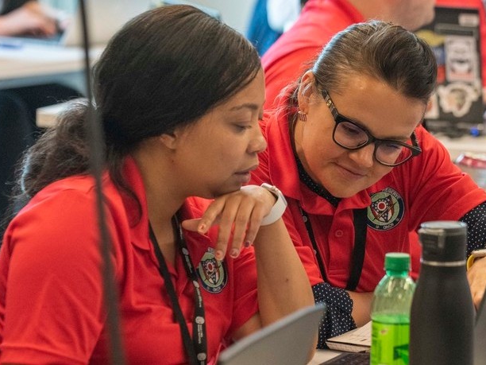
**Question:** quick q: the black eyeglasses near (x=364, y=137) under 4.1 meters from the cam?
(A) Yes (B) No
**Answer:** (A)

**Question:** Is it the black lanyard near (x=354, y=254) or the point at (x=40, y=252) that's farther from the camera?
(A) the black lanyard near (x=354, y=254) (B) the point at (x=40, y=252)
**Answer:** (A)

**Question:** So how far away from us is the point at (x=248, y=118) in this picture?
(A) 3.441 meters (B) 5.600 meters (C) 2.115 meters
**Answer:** (C)

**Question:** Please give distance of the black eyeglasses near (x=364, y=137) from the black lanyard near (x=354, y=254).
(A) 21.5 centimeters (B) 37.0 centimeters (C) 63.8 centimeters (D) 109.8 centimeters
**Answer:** (A)

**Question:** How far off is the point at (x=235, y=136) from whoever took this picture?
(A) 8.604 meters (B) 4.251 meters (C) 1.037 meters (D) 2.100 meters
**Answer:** (D)

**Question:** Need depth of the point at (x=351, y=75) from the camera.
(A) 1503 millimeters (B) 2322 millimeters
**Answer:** (B)

